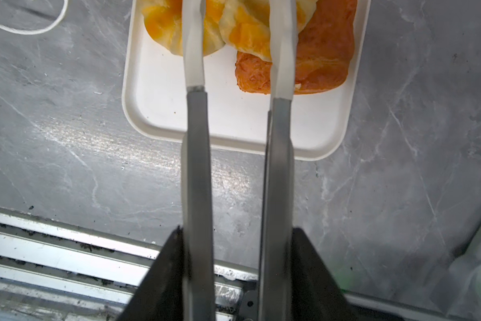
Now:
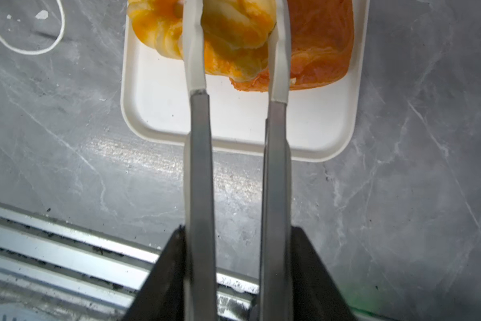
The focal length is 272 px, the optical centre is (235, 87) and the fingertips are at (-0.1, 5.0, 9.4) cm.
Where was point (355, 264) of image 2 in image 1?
[335, 250]
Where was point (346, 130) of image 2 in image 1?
[338, 132]
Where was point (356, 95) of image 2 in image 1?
[350, 101]
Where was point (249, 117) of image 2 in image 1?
[250, 116]
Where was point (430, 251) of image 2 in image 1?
[396, 236]
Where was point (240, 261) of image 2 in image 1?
[234, 252]
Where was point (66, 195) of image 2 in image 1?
[52, 192]
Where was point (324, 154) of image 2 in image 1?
[318, 154]
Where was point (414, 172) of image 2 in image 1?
[389, 170]
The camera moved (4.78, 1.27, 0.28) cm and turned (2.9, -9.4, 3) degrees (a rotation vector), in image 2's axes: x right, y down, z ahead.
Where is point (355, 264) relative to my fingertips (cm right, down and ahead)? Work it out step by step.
Match in image 1: (335, 250)
Lens distortion: small
Corrected for the turn = (335, 250) rotated by (-2.9, 9.4, -3) degrees = (404, 277)
Parallax in x = 404 - 355 = 49 px
Pixels from centre = 404 - 235 = 169 px
Depth = (focal length * move right - pixels from centre * move ahead) / parallax = (272 * 4.78 - 169 * 0.28) / 49 = (1300.16 - 47.32) / 49 = 1252.84 / 49 = 25.6 cm
Right of the camera ~ 11.2 cm
Down from the camera ~ 15.7 cm
From the fingertips = (right, down, depth) - fingertips = (11.2, 15.7, 25.6) - (-0.1, 5.0, 9.4) = (11.3, 10.7, 16.2) cm
Is that point where the fingertips would close? no
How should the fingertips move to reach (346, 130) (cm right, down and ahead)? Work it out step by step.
Match in image 1: (338, 132)
Lens distortion: small
Corrected for the turn = (338, 132) rotated by (-2.9, 9.4, -3) degrees = (397, 143)
Parallax in x = 397 - 346 = 51 px
Pixels from centre = 397 - 235 = 162 px
Depth = (focal length * move right - pixels from centre * move ahead) / parallax = (272 * 4.78 - 162 * 0.28) / 51 = (1300.16 - 45.36) / 51 = 1254.8 / 51 = 24.6 cm
Right of the camera ~ 9.9 cm
Down from the camera ~ 3.6 cm
From the fingertips = (right, down, depth) - fingertips = (9.9, 3.6, 24.6) - (-0.1, 5.0, 9.4) = (10.0, -1.4, 15.2) cm
Is that point where the fingertips would close? no
